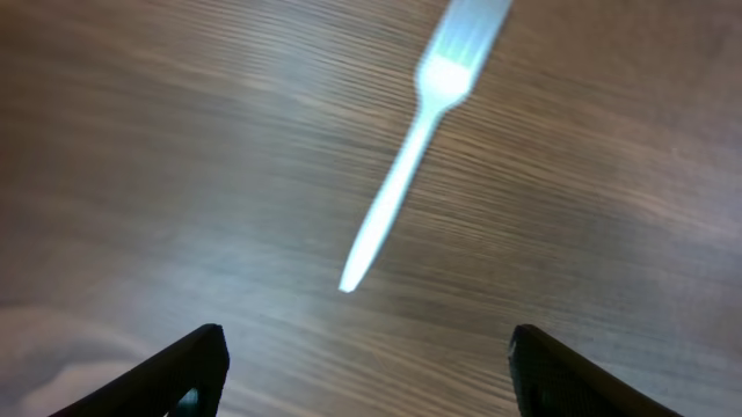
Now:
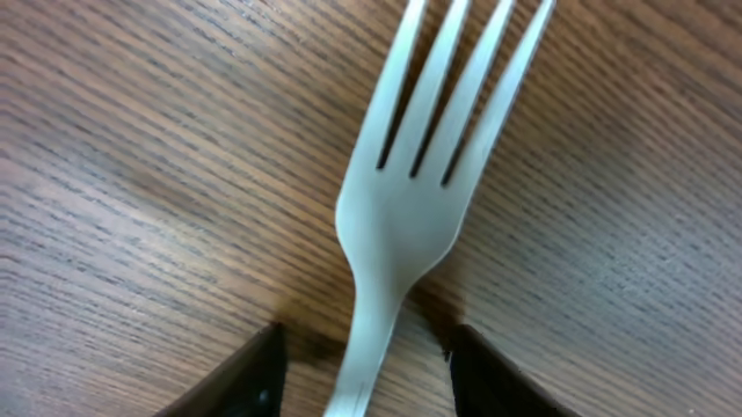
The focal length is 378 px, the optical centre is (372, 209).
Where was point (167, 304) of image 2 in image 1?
[387, 153]
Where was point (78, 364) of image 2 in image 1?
[351, 198]
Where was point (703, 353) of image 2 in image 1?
[664, 109]
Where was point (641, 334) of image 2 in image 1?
[622, 107]
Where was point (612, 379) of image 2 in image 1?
[619, 139]
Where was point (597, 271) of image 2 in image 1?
[582, 79]
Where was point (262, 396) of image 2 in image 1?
on the gripper
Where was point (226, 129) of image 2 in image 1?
[401, 63]
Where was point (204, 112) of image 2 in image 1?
[392, 59]
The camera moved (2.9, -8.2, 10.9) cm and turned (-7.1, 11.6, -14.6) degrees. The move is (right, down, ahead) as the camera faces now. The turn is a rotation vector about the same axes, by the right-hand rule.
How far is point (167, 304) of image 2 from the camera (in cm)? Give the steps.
Same point in image 1: (387, 153)
Lens distortion: small
With the camera's turn undone = (387, 153) rotated by (7.1, -11.6, 14.6) degrees = (330, 100)
Shift in y = 100 - 304 = -204 px
Pixels from centre = 100 - 209 = -109 px
Depth = (focal length × move down - pixels from centre × move ahead) / shift = (378 × (-8.2) - (-109) × 10.9) / (-204) = (-3099.6 - (-1188.1)) / (-204) = -1911.5 / (-204) = 9.4 cm
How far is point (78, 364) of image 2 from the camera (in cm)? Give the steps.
Same point in image 1: (351, 198)
Lens distortion: small
With the camera's turn undone = (351, 198) rotated by (7.1, -11.6, 14.6) degrees = (282, 135)
Shift in y = 135 - 364 = -229 px
Pixels from centre = 135 - 209 = -74 px
Depth = (focal length × move down - pixels from centre × move ahead) / shift = (378 × (-8.2) - (-74) × 10.9) / (-229) = (-3099.6 - (-806.6)) / (-229) = -2293 / (-229) = 10.0 cm
